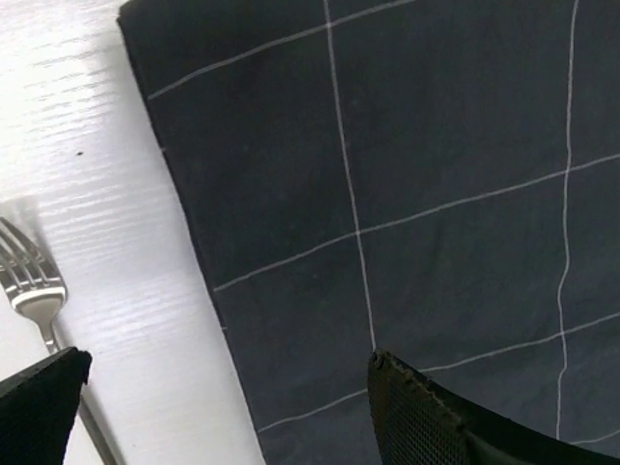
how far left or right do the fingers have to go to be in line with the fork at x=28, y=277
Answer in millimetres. left: 94
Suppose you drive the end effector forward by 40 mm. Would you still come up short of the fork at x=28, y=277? yes
